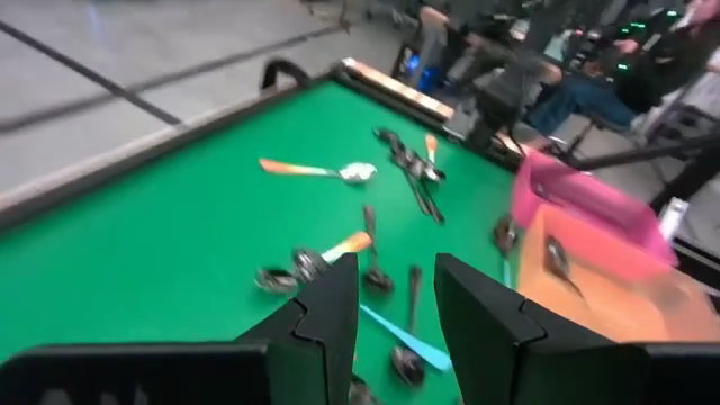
In this image, the depth of the point at (305, 122) is roughly 650 mm.
In this image, the depth of the point at (466, 323) is roughly 81 mm.
In this image, the depth of the point at (406, 258) is roughly 477 mm.
In this image, the depth of the point at (586, 98) is roughly 2196 mm.
In this image, the depth of the point at (46, 92) is roughly 1702 mm.
In this image, the depth of the point at (347, 168) is roughly 572 mm.
Relative to the camera, the point at (340, 167) sits at a depth of 581 mm.
